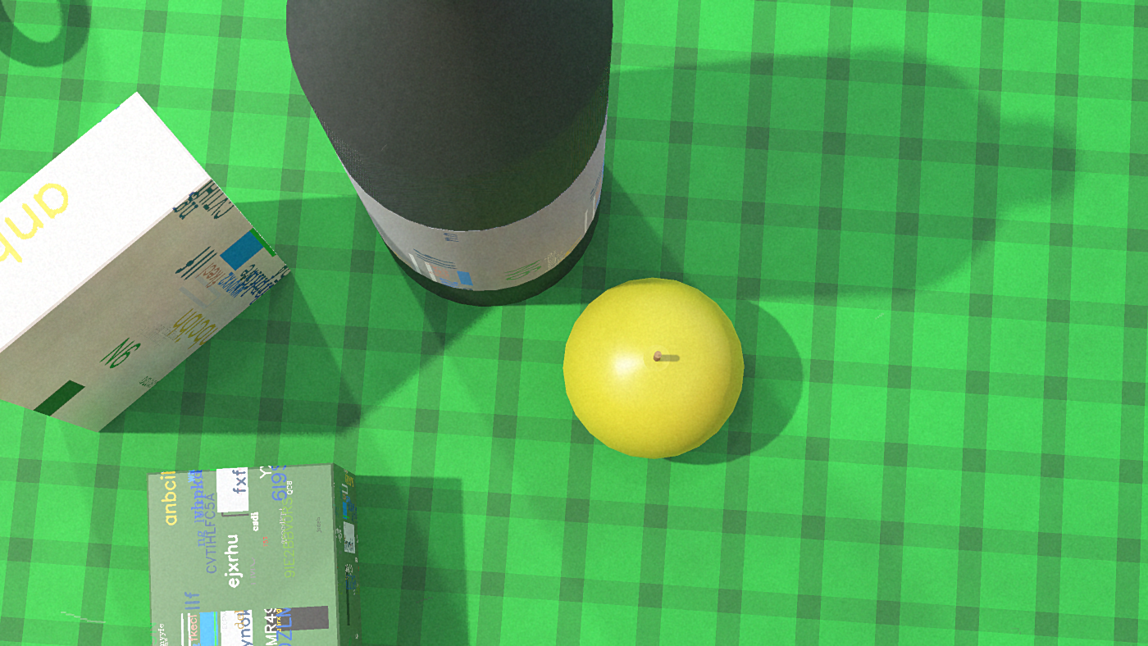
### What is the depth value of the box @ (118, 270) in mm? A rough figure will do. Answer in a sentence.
The camera is 589 mm from the box @ (118, 270).

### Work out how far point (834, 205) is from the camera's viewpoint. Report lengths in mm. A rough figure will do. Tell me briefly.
Approximately 749 mm.

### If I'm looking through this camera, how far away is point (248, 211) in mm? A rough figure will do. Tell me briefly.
Approximately 749 mm.

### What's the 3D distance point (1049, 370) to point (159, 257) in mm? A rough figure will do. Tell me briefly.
Just about 341 mm.

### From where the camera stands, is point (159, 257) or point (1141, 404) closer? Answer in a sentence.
Point (159, 257) is in front.

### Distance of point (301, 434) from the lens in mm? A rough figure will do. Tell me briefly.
Roughly 737 mm.

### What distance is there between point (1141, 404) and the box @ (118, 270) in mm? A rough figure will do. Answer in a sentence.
I'd say 388 mm.

